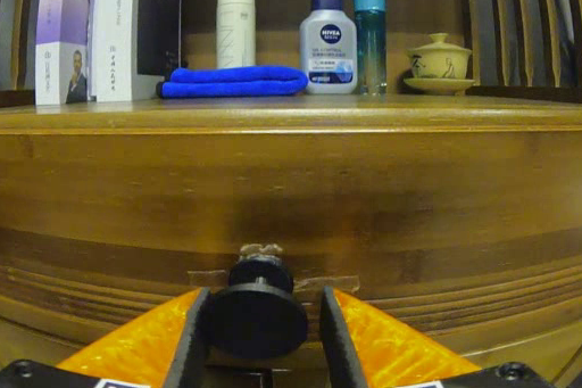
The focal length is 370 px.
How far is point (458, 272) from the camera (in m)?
0.15
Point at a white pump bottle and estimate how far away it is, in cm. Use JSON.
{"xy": [235, 11], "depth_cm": 38.3}
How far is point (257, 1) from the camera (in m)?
0.48
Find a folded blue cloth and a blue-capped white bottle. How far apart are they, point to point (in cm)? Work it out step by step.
Folded blue cloth: at (233, 81), depth ≈ 33.9 cm
Blue-capped white bottle: at (329, 46), depth ≈ 38.4 cm
Gap across the image ≈ 11.0 cm
Depth gap = 38.4 - 33.9 = 4.5 cm
Distance = √(gap across the image² + depth gap²) = √(11.0² + 4.5²) = 11.9 cm
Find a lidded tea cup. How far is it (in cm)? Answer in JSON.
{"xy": [440, 60], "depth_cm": 39.6}
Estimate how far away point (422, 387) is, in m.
0.07
